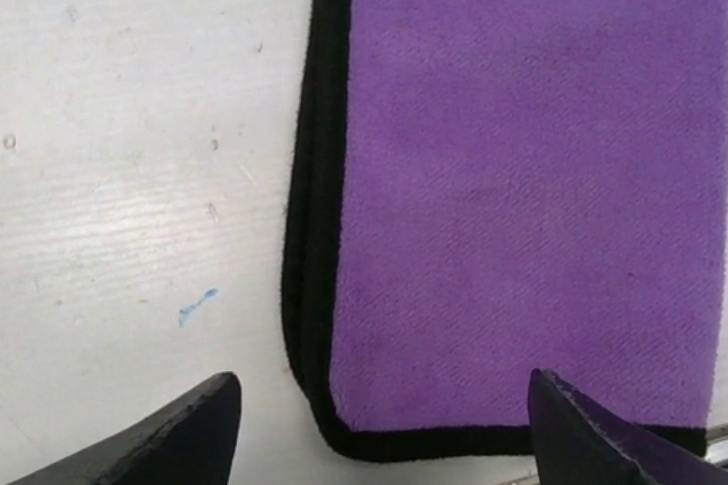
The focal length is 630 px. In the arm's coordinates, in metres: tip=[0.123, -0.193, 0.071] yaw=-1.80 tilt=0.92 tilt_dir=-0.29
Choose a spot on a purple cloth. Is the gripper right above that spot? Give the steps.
Purple cloth: pixel (535, 189)
Spot straight below the gripper: (377, 369)
Error right in the image ≈ 0.054 m
Error up in the image ≈ 0.062 m
Image right, in the arm's axes = (cos(yaw), sin(yaw)) = (cos(-1.80), sin(-1.80)) = (-0.227, -0.974)
Image up, in the arm's axes = (-sin(yaw), cos(yaw)) = (0.974, -0.227)
Move = error right * image right + error up * image up = 0.054 * (-0.227, -0.974) + 0.062 * (0.974, -0.227) = (0.048, -0.067) m
Target = tip + move = (0.123, -0.193) + (0.048, -0.067) = (0.171, -0.260) m
Length of the move = sqrt(0.048^2 + (-0.067)^2) = 0.082 m
Lined up (within 0.02 m)? 0.082 >= 0.02, so no
